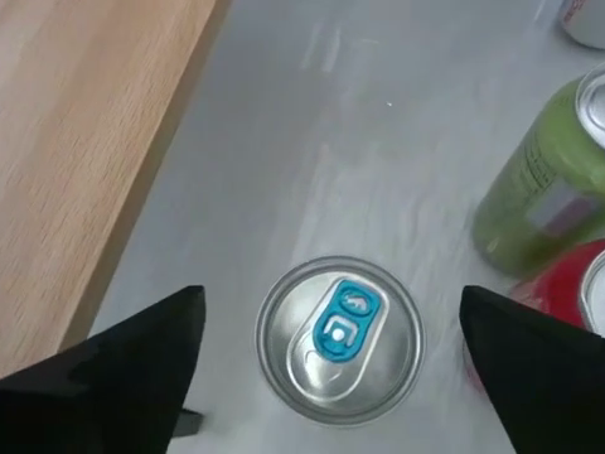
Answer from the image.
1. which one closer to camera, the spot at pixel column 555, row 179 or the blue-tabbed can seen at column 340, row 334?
blue-tabbed can seen at column 340, row 334
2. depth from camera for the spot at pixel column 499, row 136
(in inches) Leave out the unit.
11.7
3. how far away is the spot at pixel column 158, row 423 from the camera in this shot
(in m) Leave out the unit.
0.078
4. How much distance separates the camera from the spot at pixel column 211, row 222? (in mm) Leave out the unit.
293
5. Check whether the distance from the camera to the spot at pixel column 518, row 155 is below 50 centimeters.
Yes.
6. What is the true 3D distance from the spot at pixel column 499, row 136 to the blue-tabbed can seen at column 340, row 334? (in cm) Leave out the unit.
23.9
